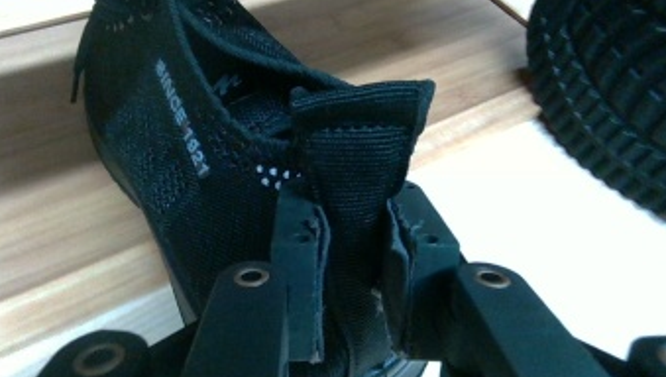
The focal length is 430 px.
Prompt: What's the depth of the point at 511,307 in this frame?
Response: 2.6 inches

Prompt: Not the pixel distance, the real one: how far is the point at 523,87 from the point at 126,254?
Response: 10.0 inches

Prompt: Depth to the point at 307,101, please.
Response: 3.4 inches

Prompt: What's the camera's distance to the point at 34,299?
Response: 6.8 inches

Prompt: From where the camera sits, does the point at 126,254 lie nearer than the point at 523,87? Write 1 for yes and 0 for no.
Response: 1

